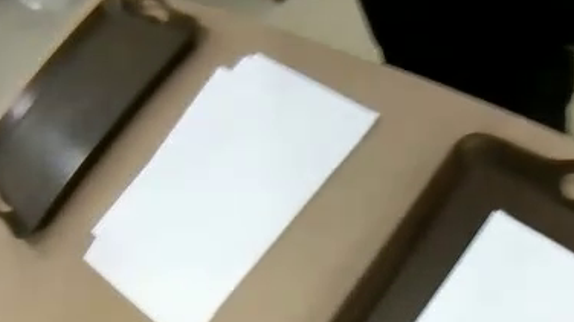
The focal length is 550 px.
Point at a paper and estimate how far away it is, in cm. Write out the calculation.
Location: (264, 133)
Edge pixels: (129, 300), (310, 79)
Size in the image = √((310 - 129)² + (300 - 79)²) = 286 px
Physical size ≈ 32.1 cm
Distance = focal length · physical size / size in the image = 550 · 32.1 / 286 = 61.7 cm
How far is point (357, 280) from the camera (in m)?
0.462
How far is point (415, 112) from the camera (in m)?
0.553
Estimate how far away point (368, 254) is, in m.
0.501
